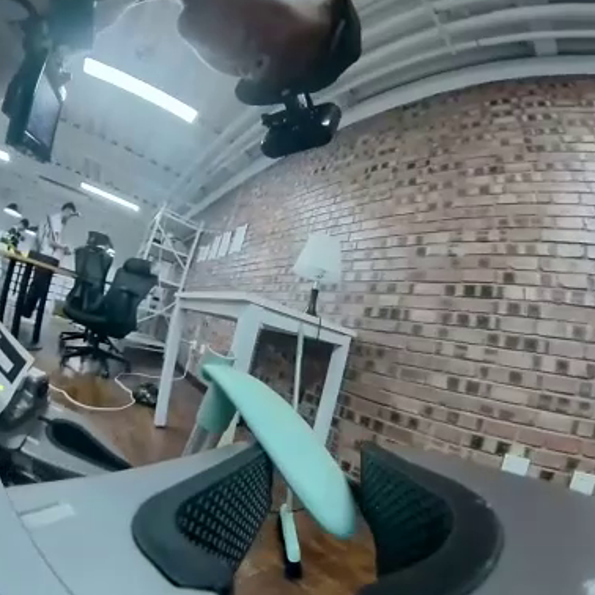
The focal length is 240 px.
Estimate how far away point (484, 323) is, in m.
0.771
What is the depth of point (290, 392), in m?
1.311
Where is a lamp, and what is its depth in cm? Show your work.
Position in the image: (318, 263)
Opposite edges: (297, 262), (331, 281)
Apparent size = √((331 − 297)² + (281 − 262)²) = 39 px
Actual size ≈ 16.6 cm
Distance = focal length × actual size / apparent size = 240 × 16.6 / 39 = 102.2 cm
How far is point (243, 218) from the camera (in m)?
2.227
